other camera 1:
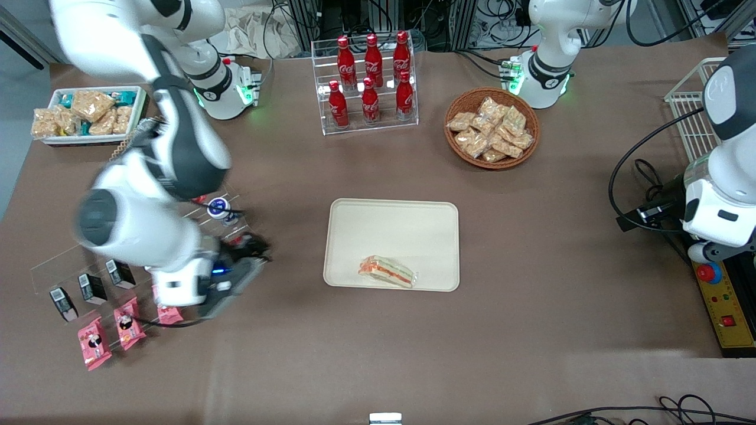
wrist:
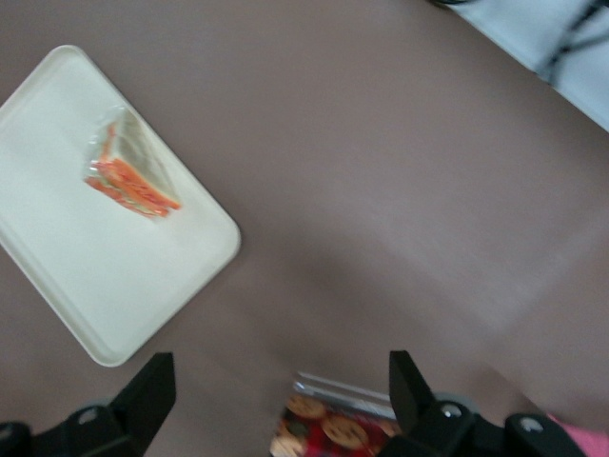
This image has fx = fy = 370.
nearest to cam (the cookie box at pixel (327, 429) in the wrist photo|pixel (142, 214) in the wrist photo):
cookie box at pixel (327, 429) in the wrist photo
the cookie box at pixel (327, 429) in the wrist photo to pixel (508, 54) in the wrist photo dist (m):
0.462
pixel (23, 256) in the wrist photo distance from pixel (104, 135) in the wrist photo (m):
0.214
